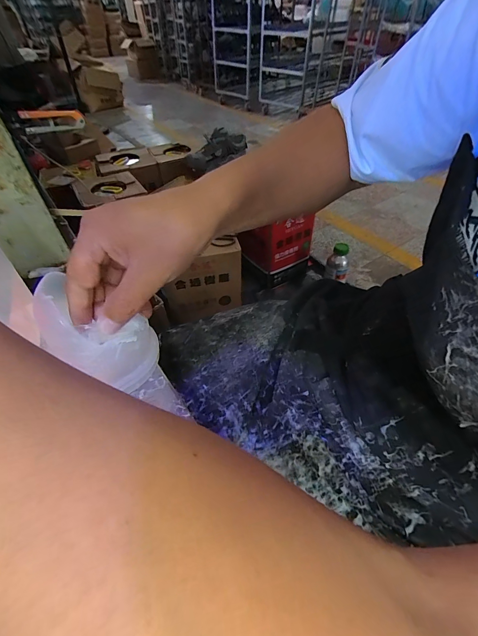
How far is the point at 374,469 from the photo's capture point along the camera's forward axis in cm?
32.3

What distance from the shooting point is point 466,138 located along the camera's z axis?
0.20 m

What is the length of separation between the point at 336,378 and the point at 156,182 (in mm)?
1269

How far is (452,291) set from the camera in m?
0.17

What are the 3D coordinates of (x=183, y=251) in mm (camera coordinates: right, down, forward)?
(-40, -49, 218)

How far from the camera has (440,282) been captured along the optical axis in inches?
6.86

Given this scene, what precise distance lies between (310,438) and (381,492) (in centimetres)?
8.7

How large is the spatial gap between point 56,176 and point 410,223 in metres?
1.91

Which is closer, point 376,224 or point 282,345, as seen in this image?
point 282,345

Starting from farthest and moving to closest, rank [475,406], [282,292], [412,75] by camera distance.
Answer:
1. [282,292]
2. [412,75]
3. [475,406]

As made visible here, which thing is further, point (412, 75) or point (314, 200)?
point (314, 200)

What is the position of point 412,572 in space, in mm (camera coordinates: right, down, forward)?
(61, 89, 104)

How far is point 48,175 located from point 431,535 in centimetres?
155.5

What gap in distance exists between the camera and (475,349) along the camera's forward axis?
0.16 m

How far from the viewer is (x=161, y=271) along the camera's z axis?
21.5 cm

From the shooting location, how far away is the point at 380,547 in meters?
0.11

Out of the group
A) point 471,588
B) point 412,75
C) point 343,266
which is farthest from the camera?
point 343,266

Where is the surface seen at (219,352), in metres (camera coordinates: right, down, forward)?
(-0.029, 0.051, 0.440)

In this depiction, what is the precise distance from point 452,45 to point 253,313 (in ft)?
1.15

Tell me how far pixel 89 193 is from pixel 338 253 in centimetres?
97.9

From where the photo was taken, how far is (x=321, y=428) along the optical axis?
37.0cm

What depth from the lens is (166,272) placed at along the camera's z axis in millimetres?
217

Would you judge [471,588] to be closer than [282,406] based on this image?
Yes
